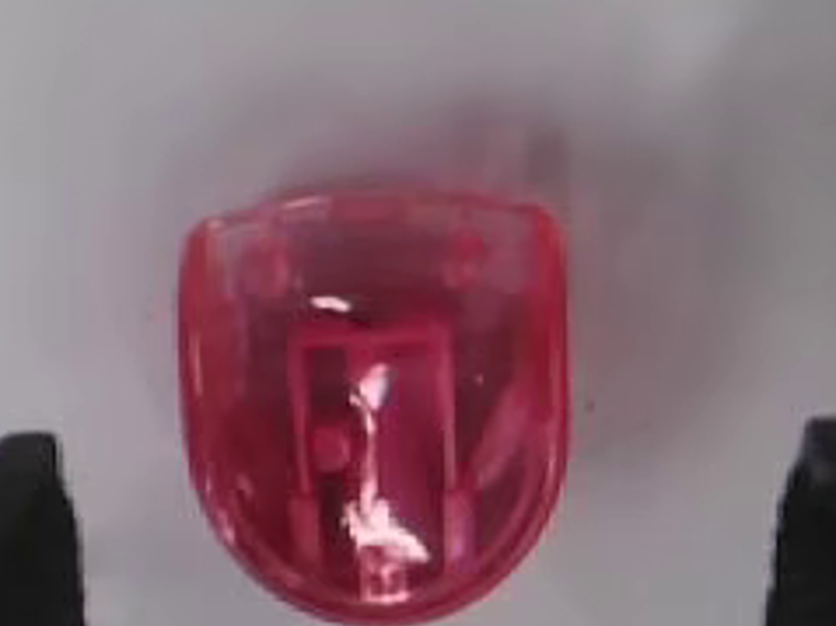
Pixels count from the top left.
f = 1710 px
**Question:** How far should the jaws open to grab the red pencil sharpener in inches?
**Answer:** About 1.4 inches across.

